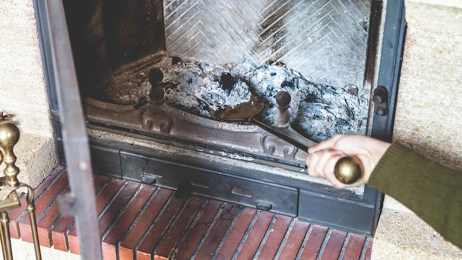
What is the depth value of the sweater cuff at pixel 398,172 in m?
1.56
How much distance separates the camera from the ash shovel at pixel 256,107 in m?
2.14
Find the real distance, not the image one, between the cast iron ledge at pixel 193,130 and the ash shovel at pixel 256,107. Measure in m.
0.18
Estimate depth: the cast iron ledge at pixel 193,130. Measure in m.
2.08
